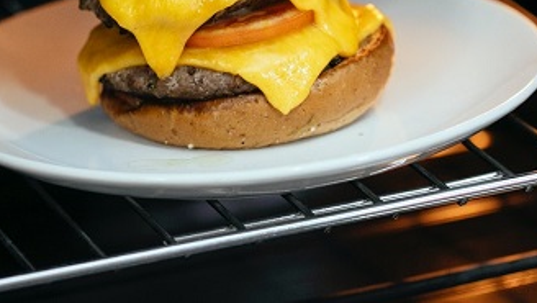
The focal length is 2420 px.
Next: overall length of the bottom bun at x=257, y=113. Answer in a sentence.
I make the bottom bun at x=257, y=113 about 10.9 cm.

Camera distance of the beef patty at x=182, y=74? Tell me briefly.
Looks like 95.4 cm.

